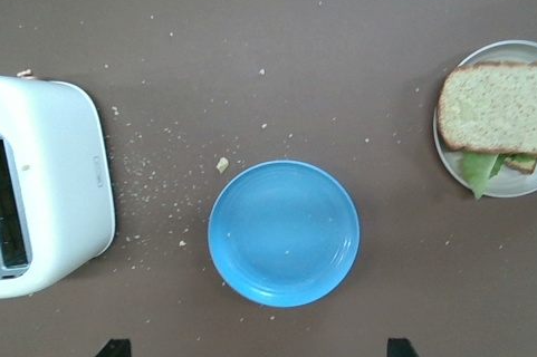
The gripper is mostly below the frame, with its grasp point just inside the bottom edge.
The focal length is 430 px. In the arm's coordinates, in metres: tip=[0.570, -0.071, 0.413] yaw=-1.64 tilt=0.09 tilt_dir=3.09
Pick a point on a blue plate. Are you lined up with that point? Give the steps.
Blue plate: at (283, 227)
Spot straight below the gripper: (280, 177)
Gap right in the picture ≈ 0.003 m
Gap up in the picture ≈ -0.069 m
Picture right, in the arm's axes = (cos(yaw), sin(yaw)) = (cos(-1.64), sin(-1.64)) = (-0.069, -0.998)
Picture up, in the arm's axes = (-sin(yaw), cos(yaw)) = (0.998, -0.069)
Move = gap right × picture right + gap up × picture up = 0.003 × (-0.069, -0.998) + (-0.069) × (0.998, -0.069) = (-0.069, 0.002) m
Goal = tip + move = (0.570, -0.071) + (-0.069, 0.002) = (0.501, -0.069) m
Length of the move = √((-0.069)² + 0.002²) = 0.069 m
Lined up (within 0.02 m)? 0.069 ≥ 0.02, so no
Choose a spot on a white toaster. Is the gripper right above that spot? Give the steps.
White toaster: at (20, 208)
Spot straight below the gripper: (280, 177)
Gap right in the picture ≈ -0.248 m
Gap up in the picture ≈ 0.000 m
Picture right, in the arm's axes = (cos(yaw), sin(yaw)) = (cos(-1.64), sin(-1.64)) = (-0.069, -0.998)
Picture up, in the arm's axes = (-sin(yaw), cos(yaw)) = (0.998, -0.069)
Move = gap right × picture right + gap up × picture up = -0.248 × (-0.069, -0.998) + 0.000 × (0.998, -0.069) = (0.017, 0.248) m
Goal = tip + move = (0.570, -0.071) + (0.017, 0.248) = (0.587, 0.177) m
Length of the move = √(0.017² + 0.248²) = 0.249 m
Lined up (within 0.02 m)? 0.249 ≥ 0.02, so no
